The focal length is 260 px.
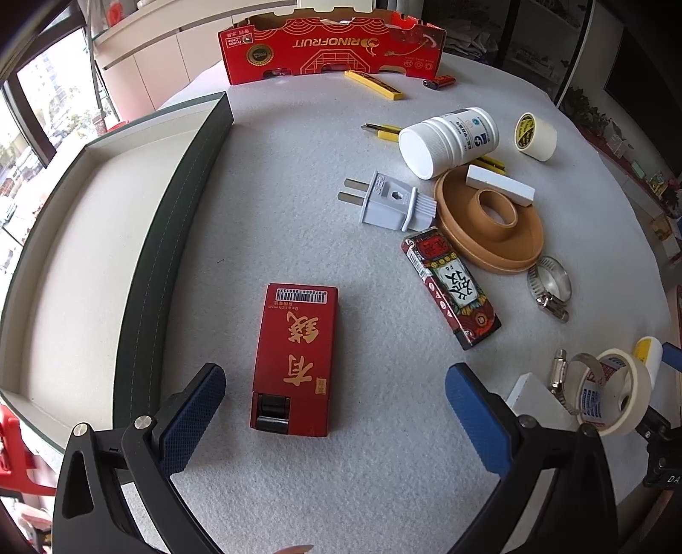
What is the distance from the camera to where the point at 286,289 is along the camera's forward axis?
12.1 centimetres

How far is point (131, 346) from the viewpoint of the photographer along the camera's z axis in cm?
9.0

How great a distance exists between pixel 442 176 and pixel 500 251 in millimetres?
63

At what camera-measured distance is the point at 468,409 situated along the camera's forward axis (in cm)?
8.4

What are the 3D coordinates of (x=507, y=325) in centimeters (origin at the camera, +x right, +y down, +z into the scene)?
(9.8, 2.0, 12.4)

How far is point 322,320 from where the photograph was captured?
0.115m

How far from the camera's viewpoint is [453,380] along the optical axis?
99mm

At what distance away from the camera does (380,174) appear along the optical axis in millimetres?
143

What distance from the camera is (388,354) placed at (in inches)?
4.71

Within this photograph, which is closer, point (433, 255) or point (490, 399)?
point (490, 399)

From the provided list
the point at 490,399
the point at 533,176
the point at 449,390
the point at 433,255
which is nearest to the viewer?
the point at 490,399

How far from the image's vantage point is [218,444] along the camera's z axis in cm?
10.0

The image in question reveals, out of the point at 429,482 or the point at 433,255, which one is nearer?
the point at 429,482

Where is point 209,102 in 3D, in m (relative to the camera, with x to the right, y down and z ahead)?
(-0.116, -0.174, 0.175)

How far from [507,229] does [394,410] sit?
125 mm

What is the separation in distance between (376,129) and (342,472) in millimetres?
234

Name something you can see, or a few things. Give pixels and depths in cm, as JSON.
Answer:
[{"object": "grey felt table", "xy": [299, 213], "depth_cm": 15.3}, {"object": "flat red box", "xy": [294, 360], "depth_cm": 10.8}, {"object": "big empty tray", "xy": [171, 239], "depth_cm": 12.6}]

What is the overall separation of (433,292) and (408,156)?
0.334ft
